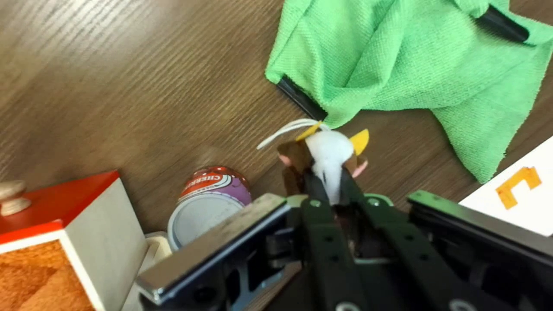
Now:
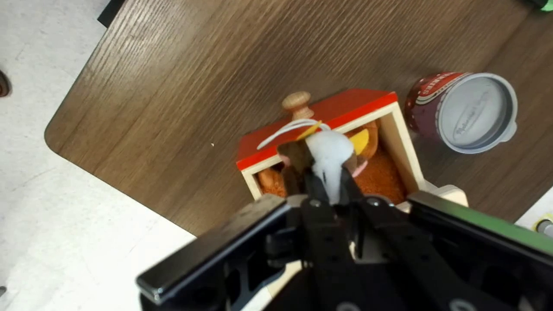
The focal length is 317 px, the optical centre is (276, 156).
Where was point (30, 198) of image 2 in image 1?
out of view
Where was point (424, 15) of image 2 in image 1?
[200, 109]
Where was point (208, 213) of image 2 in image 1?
out of view
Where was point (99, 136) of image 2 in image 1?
out of view
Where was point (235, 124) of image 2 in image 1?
out of view
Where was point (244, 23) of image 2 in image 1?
out of view
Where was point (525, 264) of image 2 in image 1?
on the gripper
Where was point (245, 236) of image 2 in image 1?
on the gripper
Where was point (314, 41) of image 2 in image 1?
[74, 116]
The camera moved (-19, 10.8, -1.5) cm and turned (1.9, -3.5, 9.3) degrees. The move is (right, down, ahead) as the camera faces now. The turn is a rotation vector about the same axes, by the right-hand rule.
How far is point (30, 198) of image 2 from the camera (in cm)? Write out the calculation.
Same point in image 1: out of view, so can't triangulate
Estimated depth ~ 101.9 cm
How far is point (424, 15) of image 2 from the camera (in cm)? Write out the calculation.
Same point in image 1: (200, 109)
Lens distortion: small
Without the rotation = (200, 109) rotated by (-1.9, 3.5, -9.3) degrees = (215, 131)
Parallax in x = 215 - 424 = -209 px
Pixels from centre = 215 - 276 = -61 px
Depth = (focal length * move right - pixels from centre * move ahead) / parallax = (317 * (-19) - (-61) * (-1.5)) / (-209) = (-6023 - 91.5) / (-209) = -6114.5 / (-209) = 29.3 cm
